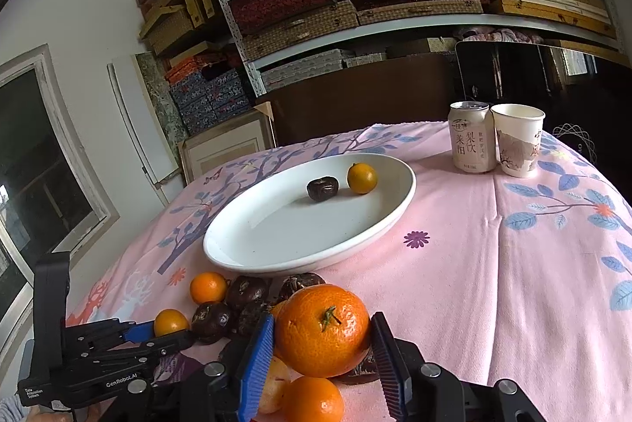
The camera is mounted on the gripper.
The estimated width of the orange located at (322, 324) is 0.041 metres.
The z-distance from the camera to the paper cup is 0.220 metres.
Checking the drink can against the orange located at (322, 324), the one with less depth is the orange.
